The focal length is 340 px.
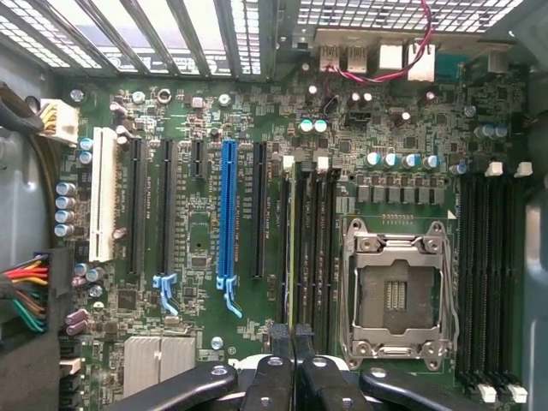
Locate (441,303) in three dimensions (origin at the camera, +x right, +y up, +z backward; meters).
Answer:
(0.113, -0.063, -0.224)

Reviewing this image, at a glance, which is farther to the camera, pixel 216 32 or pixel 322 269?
pixel 322 269

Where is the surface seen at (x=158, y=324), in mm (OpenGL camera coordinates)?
(-77, -78, -226)

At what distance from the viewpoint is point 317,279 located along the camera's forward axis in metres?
0.23

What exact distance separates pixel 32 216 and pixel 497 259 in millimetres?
310

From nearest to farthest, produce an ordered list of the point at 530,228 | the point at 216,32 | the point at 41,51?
1. the point at 216,32
2. the point at 41,51
3. the point at 530,228

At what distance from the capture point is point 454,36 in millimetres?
200

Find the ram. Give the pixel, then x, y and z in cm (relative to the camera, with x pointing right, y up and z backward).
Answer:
[291,248], at (1.2, -2.6, -22.5)

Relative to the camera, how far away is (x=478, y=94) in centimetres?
23.5

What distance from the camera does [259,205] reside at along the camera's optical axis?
226mm

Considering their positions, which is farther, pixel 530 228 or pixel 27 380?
pixel 530 228

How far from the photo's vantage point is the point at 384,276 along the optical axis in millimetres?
228

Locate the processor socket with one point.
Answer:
[395,295]

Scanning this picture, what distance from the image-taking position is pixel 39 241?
0.714ft

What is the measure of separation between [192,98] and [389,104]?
13.5 centimetres

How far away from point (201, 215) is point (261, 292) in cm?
6.6

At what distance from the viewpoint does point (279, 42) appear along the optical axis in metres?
0.21

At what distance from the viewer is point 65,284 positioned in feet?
0.70

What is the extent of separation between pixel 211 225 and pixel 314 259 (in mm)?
73
